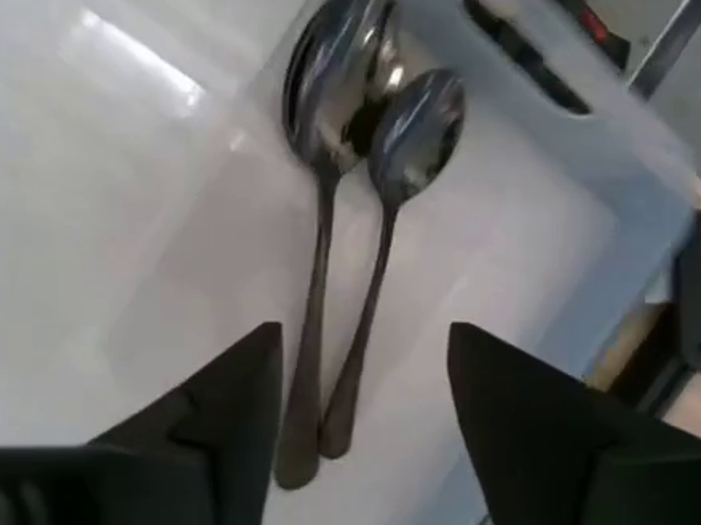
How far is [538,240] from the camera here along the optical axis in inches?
9.45

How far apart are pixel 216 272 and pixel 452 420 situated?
12.9 centimetres

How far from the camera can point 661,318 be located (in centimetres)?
26.7

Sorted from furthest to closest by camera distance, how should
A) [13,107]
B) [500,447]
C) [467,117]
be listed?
1. [467,117]
2. [13,107]
3. [500,447]

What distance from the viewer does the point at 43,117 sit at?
0.581 feet

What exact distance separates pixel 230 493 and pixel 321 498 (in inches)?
7.22

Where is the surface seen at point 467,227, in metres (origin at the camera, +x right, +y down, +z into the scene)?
(0.050, -0.015, 0.229)

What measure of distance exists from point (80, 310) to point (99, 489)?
0.179 m

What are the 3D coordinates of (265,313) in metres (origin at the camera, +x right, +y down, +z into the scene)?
(-0.035, 0.021, 0.212)

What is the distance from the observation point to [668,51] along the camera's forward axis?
242mm

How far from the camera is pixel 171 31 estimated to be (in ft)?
0.603

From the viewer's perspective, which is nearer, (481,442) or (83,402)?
(481,442)

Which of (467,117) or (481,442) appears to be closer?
(481,442)

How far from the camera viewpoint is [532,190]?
23.5cm

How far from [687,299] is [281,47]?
0.226 m

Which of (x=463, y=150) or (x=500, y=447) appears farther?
(x=463, y=150)

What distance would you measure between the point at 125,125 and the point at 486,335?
5.98 inches

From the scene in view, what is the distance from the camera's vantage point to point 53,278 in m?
0.187

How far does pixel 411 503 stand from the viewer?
0.248 metres

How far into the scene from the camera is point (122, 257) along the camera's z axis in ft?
0.632

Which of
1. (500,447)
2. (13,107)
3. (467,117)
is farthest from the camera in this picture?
(467,117)

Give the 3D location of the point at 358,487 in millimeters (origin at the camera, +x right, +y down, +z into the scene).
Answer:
(3, 103, 239)

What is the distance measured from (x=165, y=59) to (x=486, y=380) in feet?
0.530
